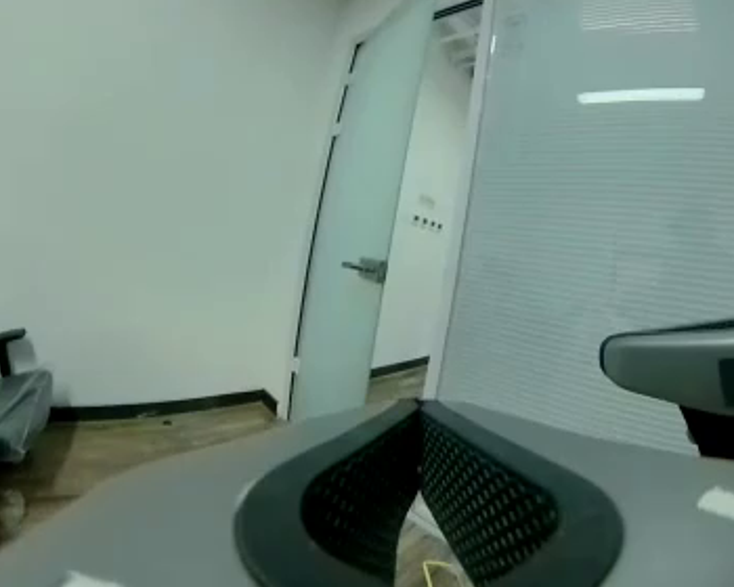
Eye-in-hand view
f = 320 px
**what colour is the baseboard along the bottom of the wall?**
black

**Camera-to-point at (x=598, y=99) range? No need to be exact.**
69 centimetres.

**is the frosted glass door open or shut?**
open

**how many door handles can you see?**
There is one door handle in view.

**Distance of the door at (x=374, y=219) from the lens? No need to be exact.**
101 centimetres.

